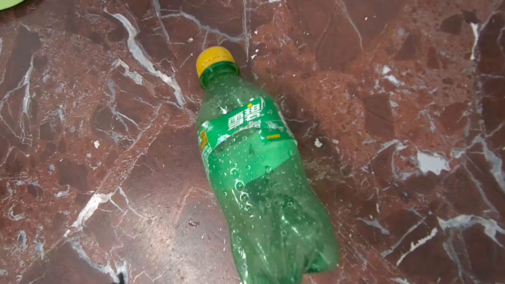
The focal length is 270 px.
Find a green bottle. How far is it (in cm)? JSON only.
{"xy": [284, 244], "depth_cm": 14.2}
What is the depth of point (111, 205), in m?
0.228
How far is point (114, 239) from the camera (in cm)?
22.3
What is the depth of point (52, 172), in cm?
24.3
